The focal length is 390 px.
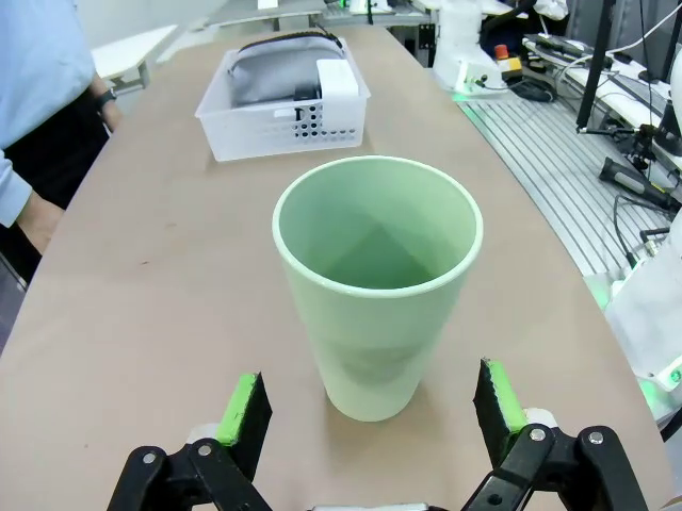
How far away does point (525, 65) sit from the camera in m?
1.02

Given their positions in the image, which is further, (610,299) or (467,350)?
(610,299)

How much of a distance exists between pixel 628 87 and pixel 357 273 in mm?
1099

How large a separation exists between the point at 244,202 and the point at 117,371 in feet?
0.74

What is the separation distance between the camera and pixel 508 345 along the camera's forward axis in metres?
0.29

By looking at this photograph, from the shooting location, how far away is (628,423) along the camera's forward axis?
0.23 metres

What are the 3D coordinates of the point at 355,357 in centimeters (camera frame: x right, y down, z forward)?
(0.6, 4.3, 16.8)

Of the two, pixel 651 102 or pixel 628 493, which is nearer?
pixel 628 493

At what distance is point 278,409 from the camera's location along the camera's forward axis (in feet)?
0.86

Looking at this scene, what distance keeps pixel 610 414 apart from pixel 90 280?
503 millimetres

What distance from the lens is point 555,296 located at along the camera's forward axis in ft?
1.05

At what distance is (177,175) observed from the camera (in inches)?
18.28

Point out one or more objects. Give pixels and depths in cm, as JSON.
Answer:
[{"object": "pouch", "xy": [272, 72], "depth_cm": 57.0}, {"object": "basket", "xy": [256, 136], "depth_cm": 45.8}, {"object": "cup", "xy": [375, 309], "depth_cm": 13.3}]

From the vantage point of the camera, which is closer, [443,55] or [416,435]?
[416,435]

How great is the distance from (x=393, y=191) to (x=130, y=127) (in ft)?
1.94

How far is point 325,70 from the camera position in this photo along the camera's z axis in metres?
0.50

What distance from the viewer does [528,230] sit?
37.9 centimetres

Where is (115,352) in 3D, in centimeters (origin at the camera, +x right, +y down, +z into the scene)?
(-19.7, 8.0, 29.1)
